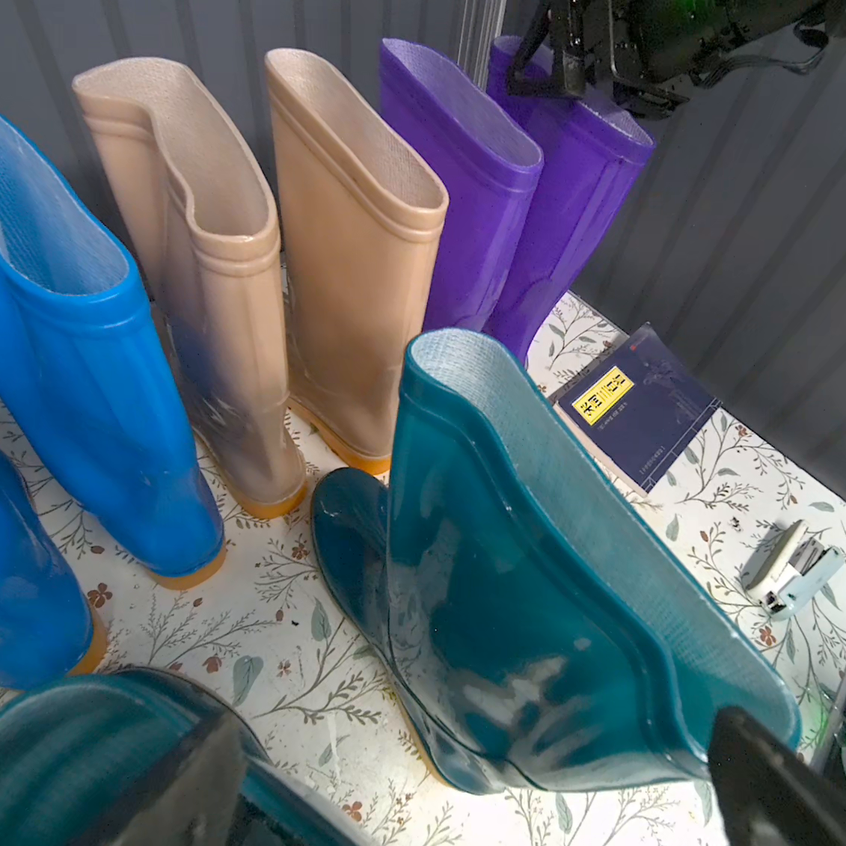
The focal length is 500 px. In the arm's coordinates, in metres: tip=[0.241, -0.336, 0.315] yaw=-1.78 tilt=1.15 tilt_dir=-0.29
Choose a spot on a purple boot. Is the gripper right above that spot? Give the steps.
Purple boot: pixel (483, 157)
Going straight down, the gripper lands at: (386, 833)
Offset right in the image ≈ 0.012 m
Offset up in the image ≈ 0.288 m
Image right, in the arm's axes = (cos(yaw), sin(yaw)) = (cos(-1.78), sin(-1.78)) = (-0.208, -0.978)
Image up, in the arm's axes = (-sin(yaw), cos(yaw)) = (0.978, -0.208)
Move = offset right × image right + offset up × image up = 0.012 × (-0.208, -0.978) + 0.288 × (0.978, -0.208) = (0.279, -0.072) m
Goal = tip + move = (0.241, -0.336) + (0.279, -0.072) = (0.520, -0.408) m
Distance to move = √(0.279² + (-0.072)²) = 0.288 m
Lined up (within 0.02 m)? 0.288 ≥ 0.02, so no
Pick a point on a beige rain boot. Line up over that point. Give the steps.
Beige rain boot: pixel (189, 185)
Going straight down, the gripper lands at: (386, 833)
Offset right in the image ≈ -0.131 m
Offset up in the image ≈ 0.222 m
Image right, in the arm's axes = (cos(yaw), sin(yaw)) = (cos(-1.78), sin(-1.78)) = (-0.208, -0.978)
Image up, in the arm's axes = (-sin(yaw), cos(yaw)) = (0.978, -0.208)
Move = offset right × image right + offset up × image up = -0.131 × (-0.208, -0.978) + 0.222 × (0.978, -0.208) = (0.244, 0.082) m
Goal = tip + move = (0.241, -0.336) + (0.244, 0.082) = (0.485, -0.254) m
Distance to move = √(0.244² + 0.082²) = 0.257 m
Lined up already (within 0.02 m)? 0.257 ≥ 0.02, so no
